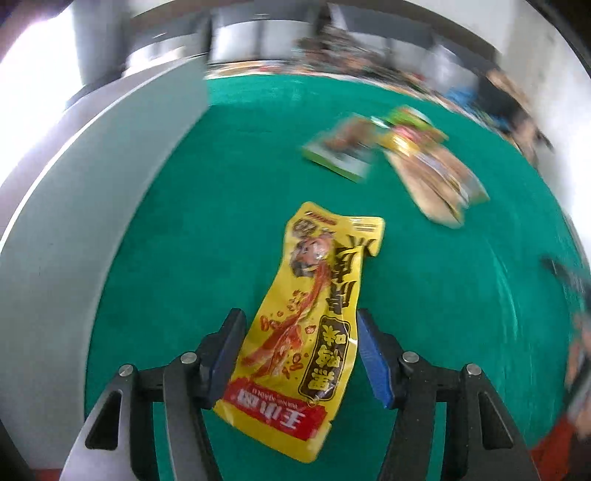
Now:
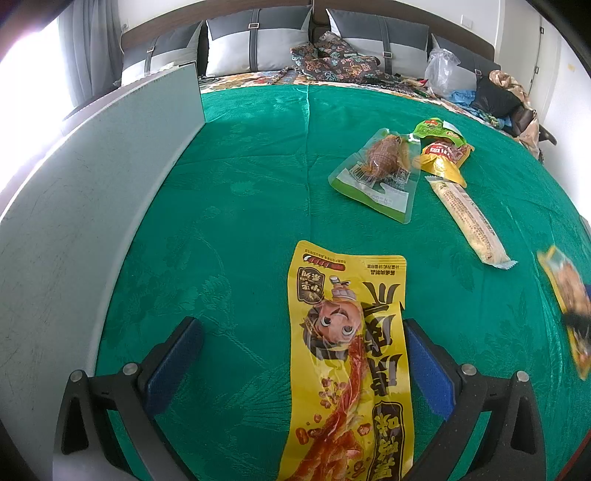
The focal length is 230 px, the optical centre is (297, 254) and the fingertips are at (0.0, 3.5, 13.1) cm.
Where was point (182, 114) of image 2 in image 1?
[188, 99]
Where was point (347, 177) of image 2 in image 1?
[316, 148]
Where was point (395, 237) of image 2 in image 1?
[349, 193]
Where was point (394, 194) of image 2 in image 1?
[353, 161]
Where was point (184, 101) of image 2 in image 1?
[190, 89]
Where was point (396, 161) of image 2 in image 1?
[357, 138]
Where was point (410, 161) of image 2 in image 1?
[376, 140]
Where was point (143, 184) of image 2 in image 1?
[156, 152]
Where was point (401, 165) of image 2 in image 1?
[362, 141]
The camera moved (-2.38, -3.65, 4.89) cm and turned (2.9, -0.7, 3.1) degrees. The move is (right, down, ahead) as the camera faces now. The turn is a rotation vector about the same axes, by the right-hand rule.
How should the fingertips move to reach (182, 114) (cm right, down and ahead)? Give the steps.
Match in image 1: (188, 99)
Lens distortion: too large to triangulate
Depth by eye ≈ 20.5 cm
Right of the camera ≈ -13.4 cm
Down from the camera ≈ -16.3 cm
Offset = (right, down, depth) - fingertips = (-13.4, -16.3, 20.5) - (0.0, 3.5, 13.1) = (-13.4, -19.8, 7.4) cm
Between the fingers? no
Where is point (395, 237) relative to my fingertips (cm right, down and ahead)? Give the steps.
Match in image 1: (349, 193)
Lens distortion: too large to triangulate
Depth by eye ≈ 14.9 cm
Right of the camera ≈ 6.7 cm
Down from the camera ≈ -1.2 cm
Offset = (right, down, depth) - fingertips = (6.7, -1.2, 14.9) - (0.0, 3.5, 13.1) = (6.7, -4.7, 1.8) cm
Between the fingers? no
